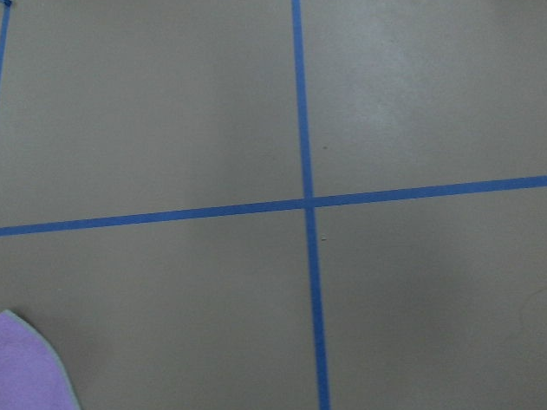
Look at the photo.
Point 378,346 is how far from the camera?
35.9 centimeters

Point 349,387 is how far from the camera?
35.6 centimeters

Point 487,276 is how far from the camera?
35.5 centimeters

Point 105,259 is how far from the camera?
43.0 centimeters

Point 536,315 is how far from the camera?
34.0 centimeters

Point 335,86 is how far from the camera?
42.5 centimeters

